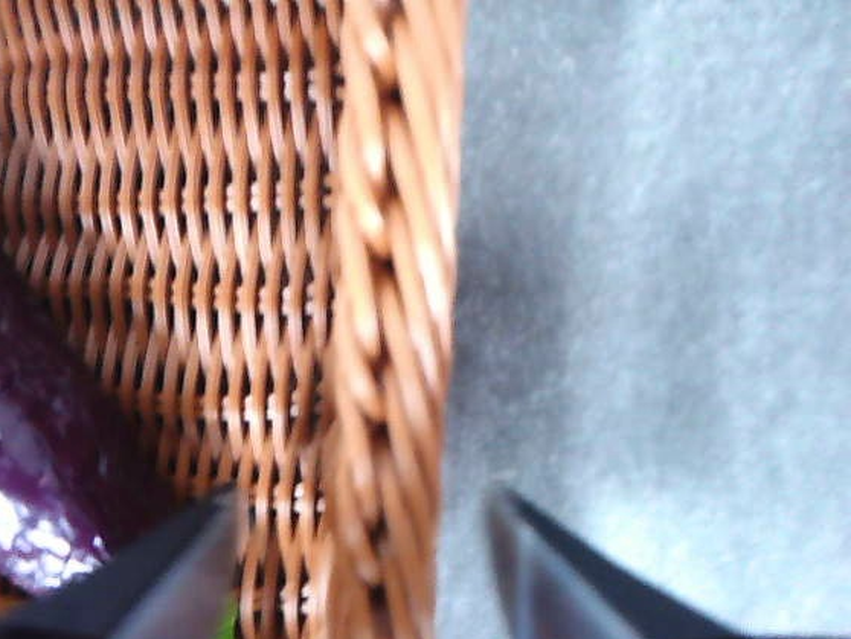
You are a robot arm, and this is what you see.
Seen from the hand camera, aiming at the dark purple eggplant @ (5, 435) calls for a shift up.
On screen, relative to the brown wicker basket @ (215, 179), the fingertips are lower.
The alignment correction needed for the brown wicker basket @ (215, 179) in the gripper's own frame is 3.3 centimeters left and 5.6 centimeters up.
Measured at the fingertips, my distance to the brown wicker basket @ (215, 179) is 7.4 centimeters.
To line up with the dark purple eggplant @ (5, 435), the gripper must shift left.
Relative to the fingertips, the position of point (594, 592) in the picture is lower.
